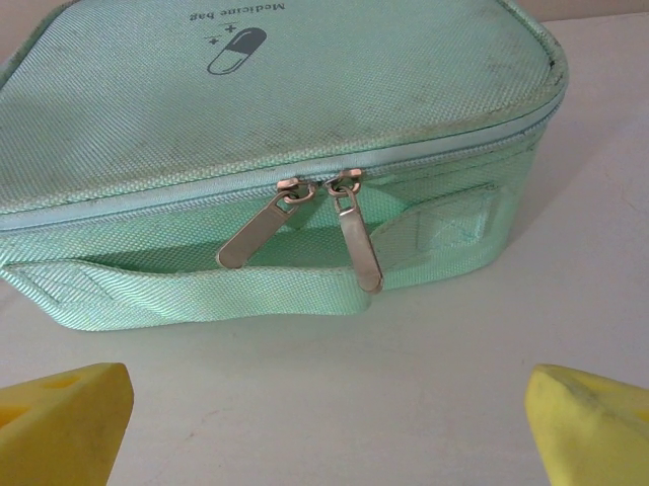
**Relative to the gripper, is the strap located at (203, 289) on the left? Write 1 for yes and 0 for no.**
1

